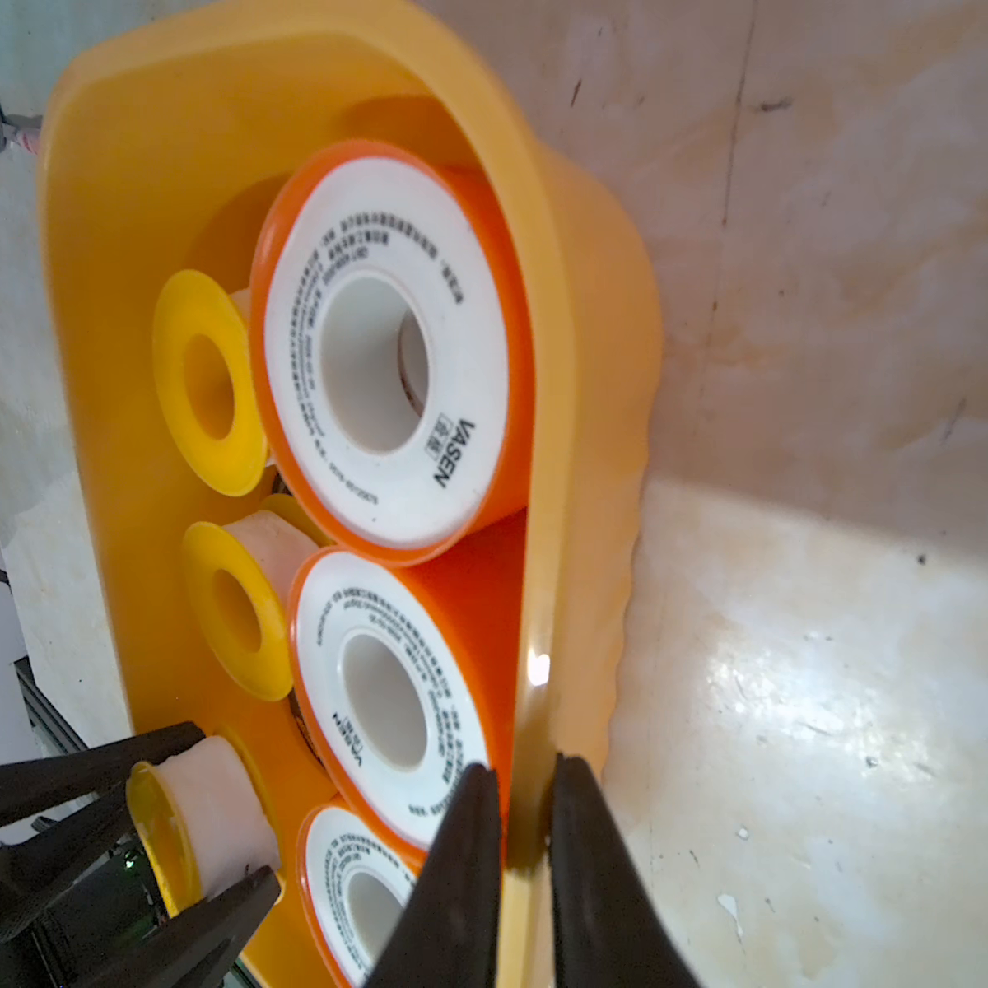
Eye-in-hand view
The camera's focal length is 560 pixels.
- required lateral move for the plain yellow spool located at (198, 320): left
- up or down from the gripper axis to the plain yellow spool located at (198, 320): up
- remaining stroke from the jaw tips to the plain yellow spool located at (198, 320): 9.2 cm
